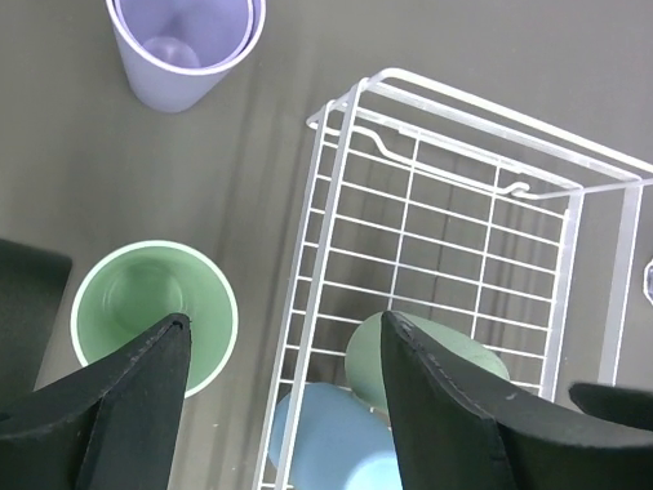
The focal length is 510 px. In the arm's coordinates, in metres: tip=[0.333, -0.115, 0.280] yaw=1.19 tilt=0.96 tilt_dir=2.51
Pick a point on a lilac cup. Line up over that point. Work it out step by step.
Lilac cup: at (183, 21)
Going straight down, the gripper lands at: (178, 301)
Offset right in the image ≈ -0.002 m
Offset up in the image ≈ 0.201 m
Image right, in the arm's axes = (cos(yaw), sin(yaw)) = (cos(1.19), sin(1.19)) = (0.372, 0.928)
Image up, in the arm's axes = (-sin(yaw), cos(yaw)) = (-0.928, 0.372)
Move = offset right × image right + offset up × image up = -0.002 × (0.372, 0.928) + 0.201 × (-0.928, 0.372) = (-0.187, 0.073) m
New position = tip + move = (0.333, -0.115) + (-0.187, 0.073) = (0.146, -0.042) m
Distance to move = √((-0.187)² + 0.073²) = 0.201 m
Already lined up (within 0.02 m)? 0.201 ≥ 0.02, so no
